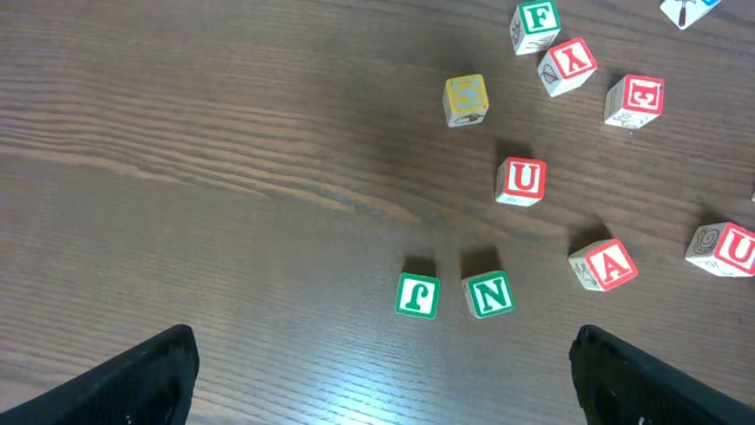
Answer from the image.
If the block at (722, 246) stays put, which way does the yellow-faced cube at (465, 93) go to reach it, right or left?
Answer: right
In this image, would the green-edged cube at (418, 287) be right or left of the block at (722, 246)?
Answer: left
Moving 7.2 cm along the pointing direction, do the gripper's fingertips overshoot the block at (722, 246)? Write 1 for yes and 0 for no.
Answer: 0
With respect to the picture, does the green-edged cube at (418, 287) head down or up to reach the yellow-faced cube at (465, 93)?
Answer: up
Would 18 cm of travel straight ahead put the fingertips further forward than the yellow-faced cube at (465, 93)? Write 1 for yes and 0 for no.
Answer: 0
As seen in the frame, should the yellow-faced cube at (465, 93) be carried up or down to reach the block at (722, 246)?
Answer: down
